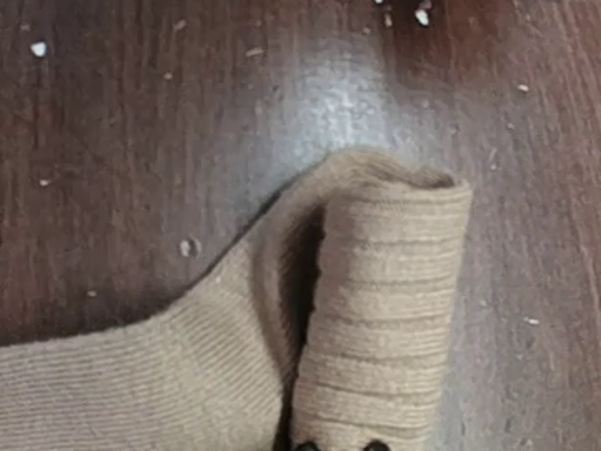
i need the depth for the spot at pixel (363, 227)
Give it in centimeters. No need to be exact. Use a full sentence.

The estimated depth of the spot at pixel (363, 227) from the camera is 10cm.

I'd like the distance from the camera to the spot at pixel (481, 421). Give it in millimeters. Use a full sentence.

The spot at pixel (481, 421) has a depth from the camera of 125mm.

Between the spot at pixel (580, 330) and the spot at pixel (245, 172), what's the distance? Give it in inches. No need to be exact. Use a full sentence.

The spot at pixel (245, 172) lies at a distance from the spot at pixel (580, 330) of about 4in.

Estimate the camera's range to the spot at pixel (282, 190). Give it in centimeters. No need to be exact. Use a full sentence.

The distance from the camera to the spot at pixel (282, 190) is 12cm.

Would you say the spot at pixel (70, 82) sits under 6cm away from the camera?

No

